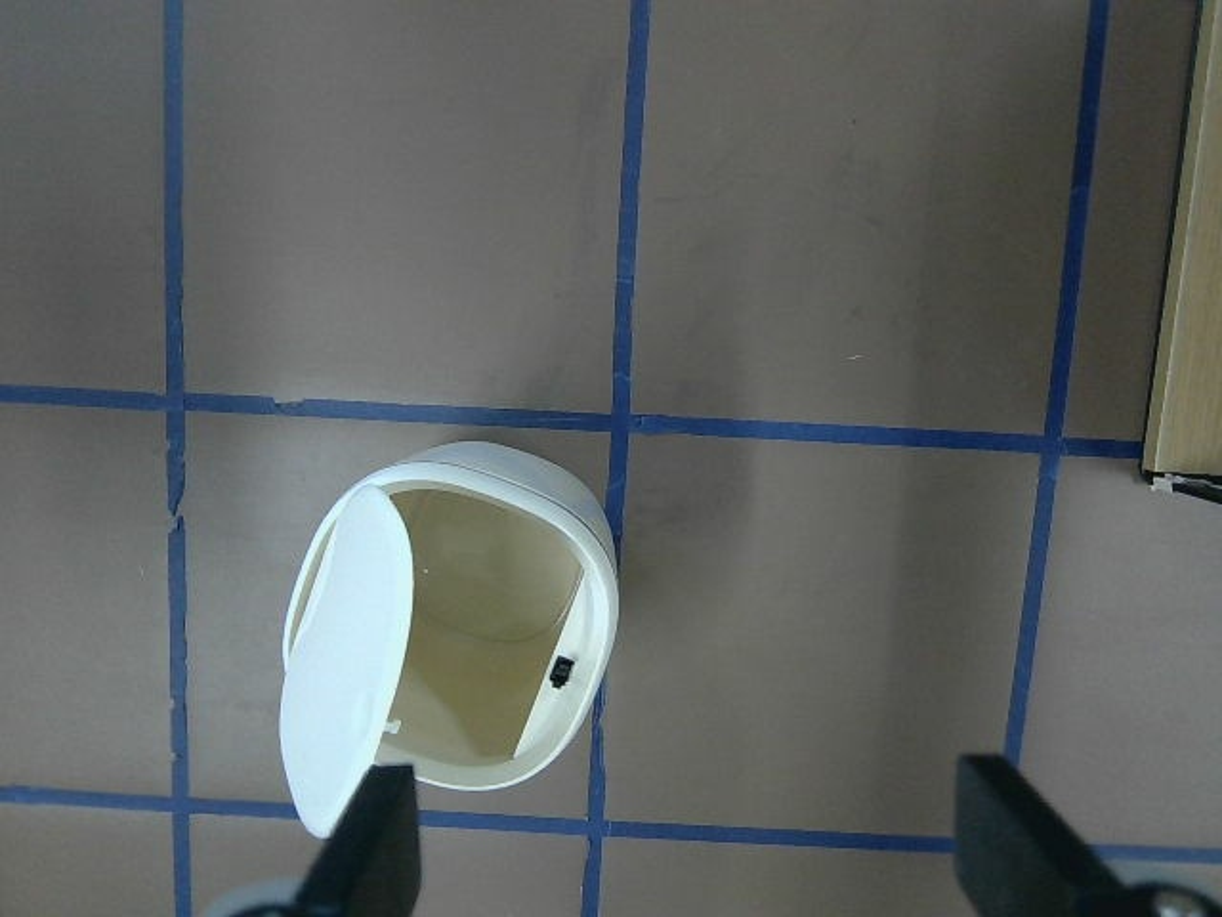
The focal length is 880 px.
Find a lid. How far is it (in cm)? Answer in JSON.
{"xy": [346, 658], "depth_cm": 31.1}
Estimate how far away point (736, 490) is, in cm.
48.8
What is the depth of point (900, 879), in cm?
52.2
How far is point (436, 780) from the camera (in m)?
0.36
